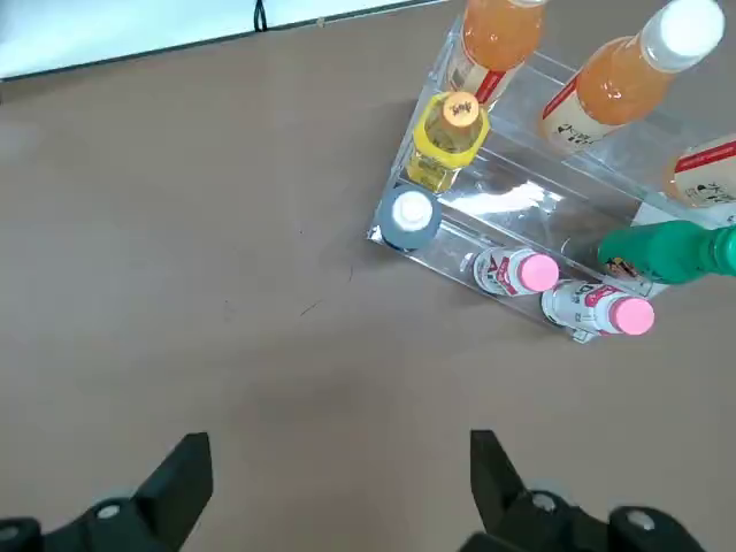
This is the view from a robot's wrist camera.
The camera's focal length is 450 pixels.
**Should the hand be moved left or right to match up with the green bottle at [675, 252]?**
right

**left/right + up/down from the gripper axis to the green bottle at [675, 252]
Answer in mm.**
right: 299, then up: 48

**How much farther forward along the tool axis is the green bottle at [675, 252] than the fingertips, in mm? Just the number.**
273

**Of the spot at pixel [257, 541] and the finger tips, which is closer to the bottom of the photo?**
the spot at pixel [257, 541]

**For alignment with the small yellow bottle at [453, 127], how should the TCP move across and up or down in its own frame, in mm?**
right: 74, then up: 150

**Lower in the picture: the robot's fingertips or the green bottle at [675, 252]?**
the robot's fingertips

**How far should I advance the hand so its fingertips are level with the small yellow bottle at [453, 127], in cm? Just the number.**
21.5

